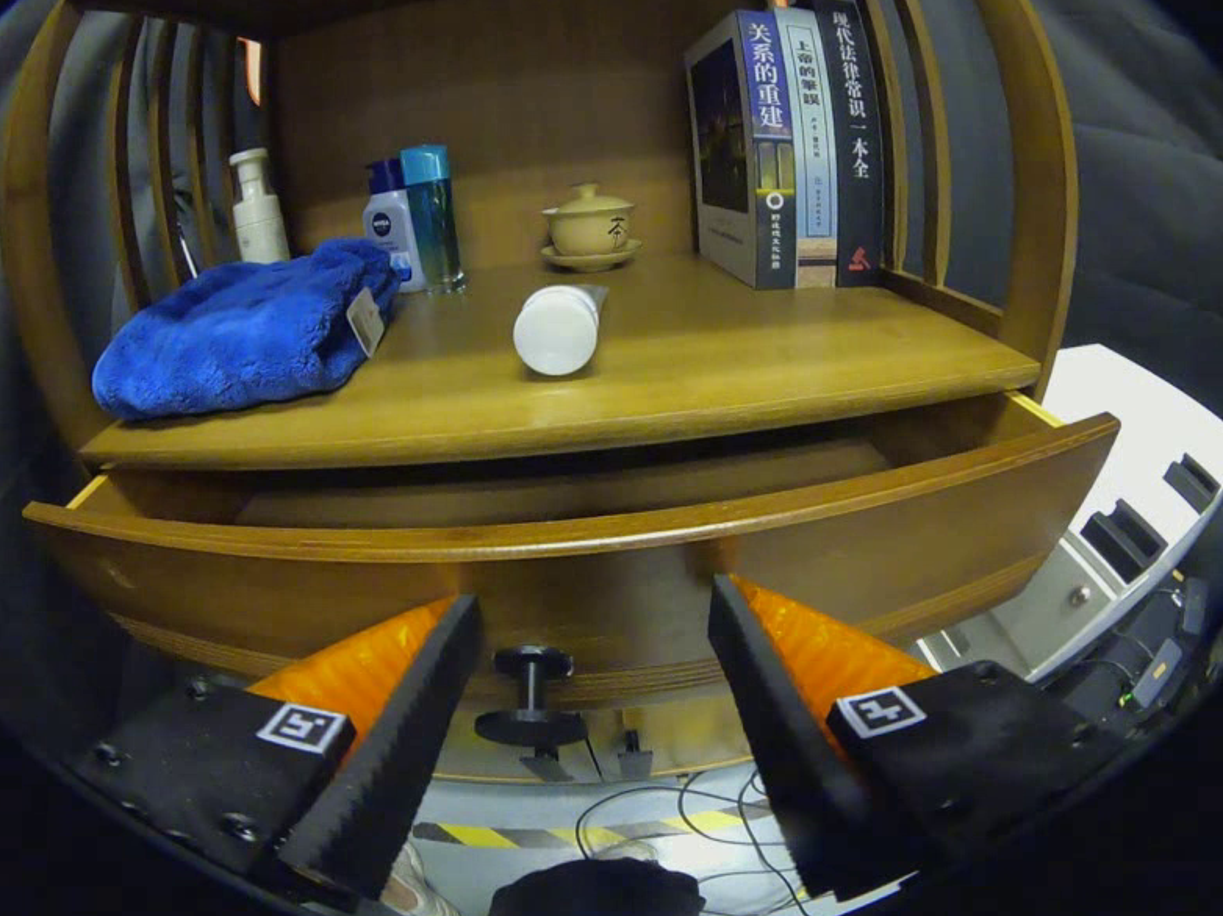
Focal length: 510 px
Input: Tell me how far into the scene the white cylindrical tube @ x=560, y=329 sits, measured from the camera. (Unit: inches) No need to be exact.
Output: 9in
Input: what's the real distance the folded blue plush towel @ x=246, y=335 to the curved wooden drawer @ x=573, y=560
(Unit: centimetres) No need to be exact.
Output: 21cm
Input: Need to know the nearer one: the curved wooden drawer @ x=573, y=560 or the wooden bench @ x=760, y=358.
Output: the curved wooden drawer
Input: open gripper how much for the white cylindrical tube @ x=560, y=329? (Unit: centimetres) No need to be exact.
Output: 4cm
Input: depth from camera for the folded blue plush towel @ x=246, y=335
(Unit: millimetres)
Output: 221mm
